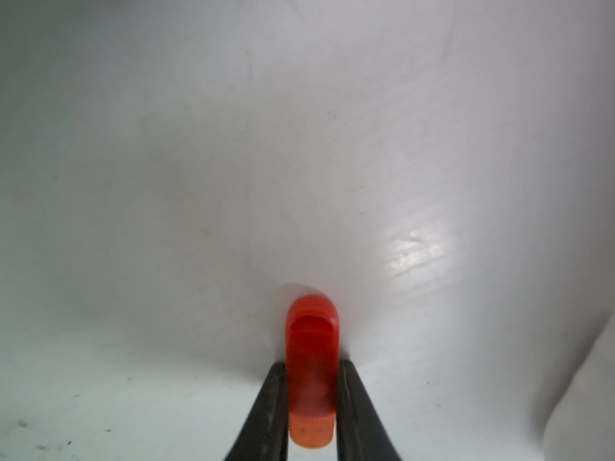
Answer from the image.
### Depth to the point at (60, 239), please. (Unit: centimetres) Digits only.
7.7

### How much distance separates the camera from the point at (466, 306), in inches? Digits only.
3.1

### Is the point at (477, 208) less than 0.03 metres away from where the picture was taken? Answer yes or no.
No

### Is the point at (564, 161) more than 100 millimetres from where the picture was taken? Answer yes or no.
No

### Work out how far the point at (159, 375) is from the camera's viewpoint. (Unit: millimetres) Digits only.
99

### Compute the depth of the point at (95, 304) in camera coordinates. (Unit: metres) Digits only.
0.087

